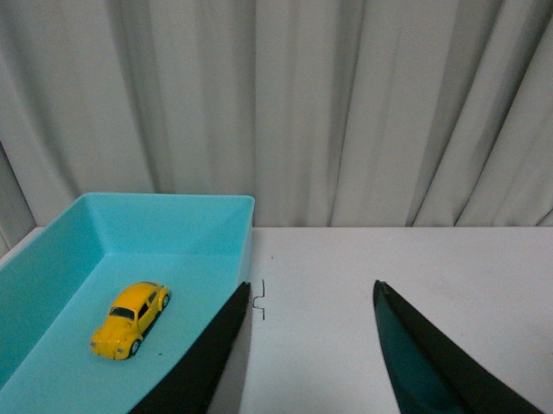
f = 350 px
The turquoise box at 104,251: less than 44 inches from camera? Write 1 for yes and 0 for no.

1

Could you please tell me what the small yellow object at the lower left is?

A toy car

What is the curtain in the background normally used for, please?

Blocking light or giving privacy

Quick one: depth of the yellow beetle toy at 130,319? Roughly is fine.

Maybe 15 inches.

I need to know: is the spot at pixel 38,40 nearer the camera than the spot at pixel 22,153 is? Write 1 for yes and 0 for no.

1

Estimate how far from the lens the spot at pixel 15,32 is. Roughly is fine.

16 inches or so.

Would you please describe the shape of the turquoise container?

It is rectangular with an open top.

